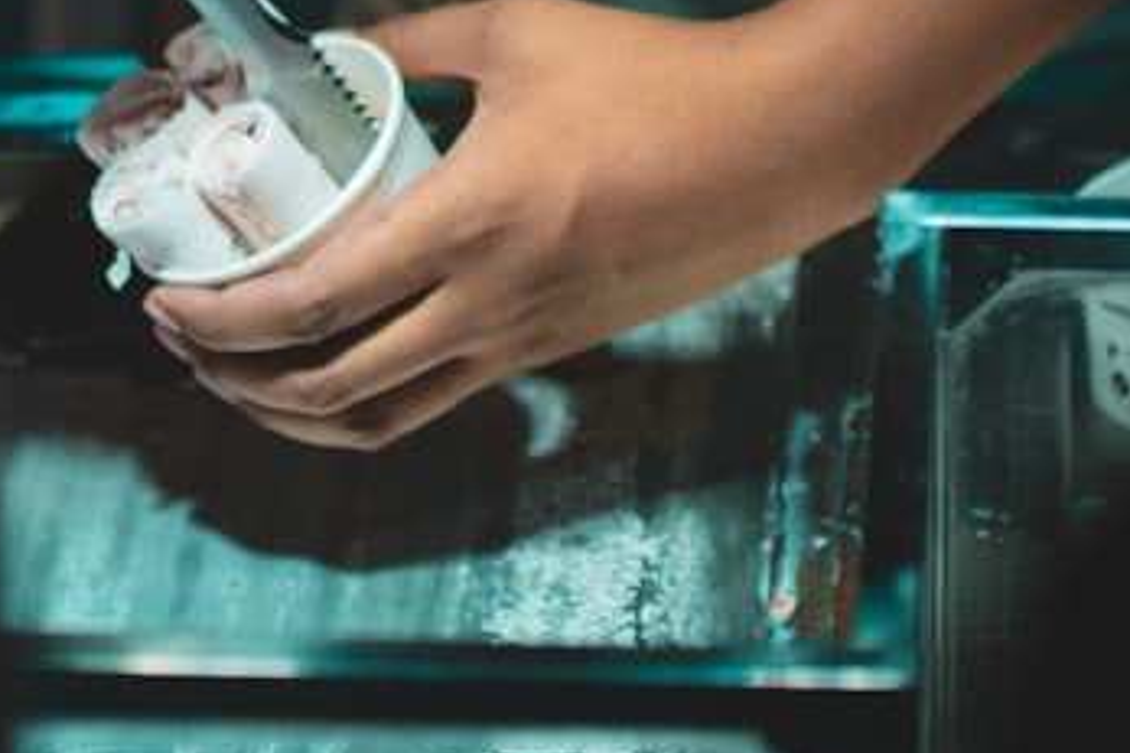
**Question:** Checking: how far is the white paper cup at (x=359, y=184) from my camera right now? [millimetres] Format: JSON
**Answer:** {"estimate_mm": 1246}

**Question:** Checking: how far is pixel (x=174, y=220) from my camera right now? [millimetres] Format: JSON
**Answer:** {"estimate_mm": 1237}

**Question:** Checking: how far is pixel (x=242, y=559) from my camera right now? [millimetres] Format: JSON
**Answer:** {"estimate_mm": 1308}

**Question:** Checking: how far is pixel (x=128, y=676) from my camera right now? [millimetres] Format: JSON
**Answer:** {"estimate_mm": 1039}

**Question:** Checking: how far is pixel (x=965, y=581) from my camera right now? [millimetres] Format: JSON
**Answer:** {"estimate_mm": 1228}

